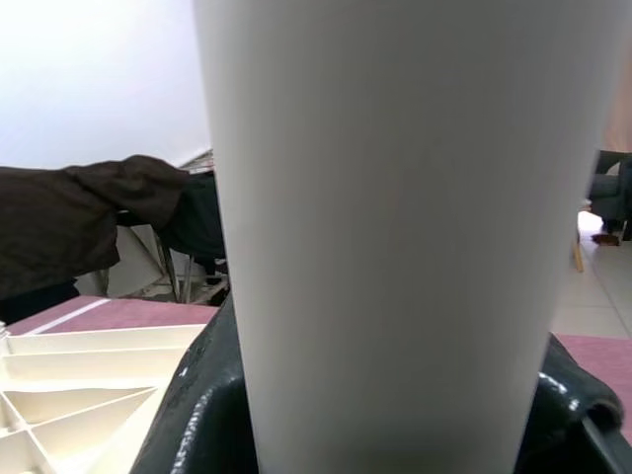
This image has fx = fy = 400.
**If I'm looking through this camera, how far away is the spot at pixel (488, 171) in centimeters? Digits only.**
5.3

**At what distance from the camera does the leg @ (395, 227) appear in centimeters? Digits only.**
5.5

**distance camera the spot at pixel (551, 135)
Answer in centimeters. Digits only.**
5.2

